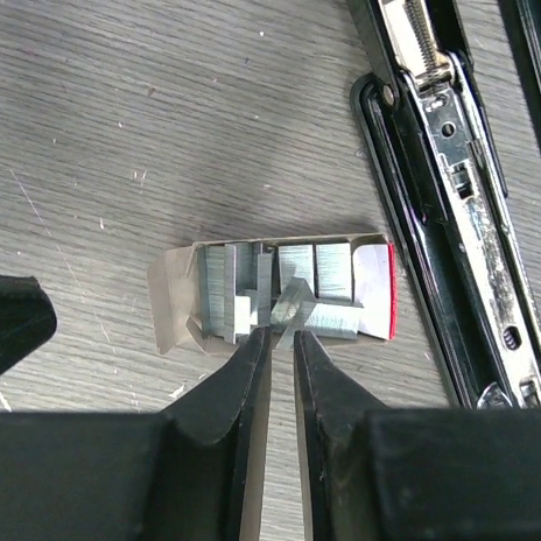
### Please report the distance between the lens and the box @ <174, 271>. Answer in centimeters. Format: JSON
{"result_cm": 16.5}

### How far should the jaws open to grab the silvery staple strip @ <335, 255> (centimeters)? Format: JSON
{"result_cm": 1.3}

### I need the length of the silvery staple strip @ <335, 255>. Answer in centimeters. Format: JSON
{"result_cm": 2.0}

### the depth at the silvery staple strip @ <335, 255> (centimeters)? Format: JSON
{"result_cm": 16.4}

